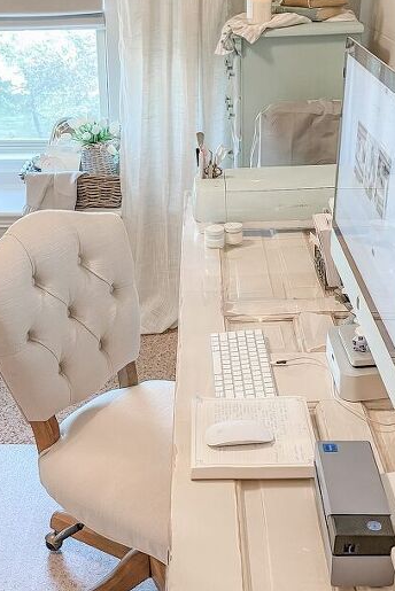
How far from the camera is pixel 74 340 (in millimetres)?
1733

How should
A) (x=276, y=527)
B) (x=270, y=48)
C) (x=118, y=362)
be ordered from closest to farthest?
(x=276, y=527)
(x=118, y=362)
(x=270, y=48)

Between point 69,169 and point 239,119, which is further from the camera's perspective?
point 69,169

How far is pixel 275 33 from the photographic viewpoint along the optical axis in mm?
2469

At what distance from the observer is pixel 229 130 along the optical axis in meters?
2.97

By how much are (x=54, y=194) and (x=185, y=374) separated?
5.80 feet

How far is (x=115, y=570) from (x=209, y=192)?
3.22ft

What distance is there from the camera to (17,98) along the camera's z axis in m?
3.48

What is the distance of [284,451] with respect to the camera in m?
1.19

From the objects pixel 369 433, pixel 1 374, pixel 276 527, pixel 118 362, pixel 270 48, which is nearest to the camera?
pixel 276 527

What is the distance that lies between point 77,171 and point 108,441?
1.66 meters

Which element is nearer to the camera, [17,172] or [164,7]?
[164,7]

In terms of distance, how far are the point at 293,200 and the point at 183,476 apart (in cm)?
113

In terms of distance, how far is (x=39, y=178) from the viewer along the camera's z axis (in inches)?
119

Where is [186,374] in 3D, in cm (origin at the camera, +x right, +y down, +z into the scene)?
(-2, 15, 146)

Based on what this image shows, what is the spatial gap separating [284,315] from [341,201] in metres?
0.27

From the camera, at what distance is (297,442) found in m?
1.21

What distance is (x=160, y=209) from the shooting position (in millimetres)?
3103

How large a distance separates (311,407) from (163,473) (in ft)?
1.28

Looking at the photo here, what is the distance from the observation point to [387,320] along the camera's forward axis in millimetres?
1182

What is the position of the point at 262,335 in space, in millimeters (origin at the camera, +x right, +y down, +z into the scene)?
(129, 80, 1571)

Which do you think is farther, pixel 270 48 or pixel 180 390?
pixel 270 48

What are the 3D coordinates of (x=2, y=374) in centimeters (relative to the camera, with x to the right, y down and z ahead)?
(-38, 15, 156)
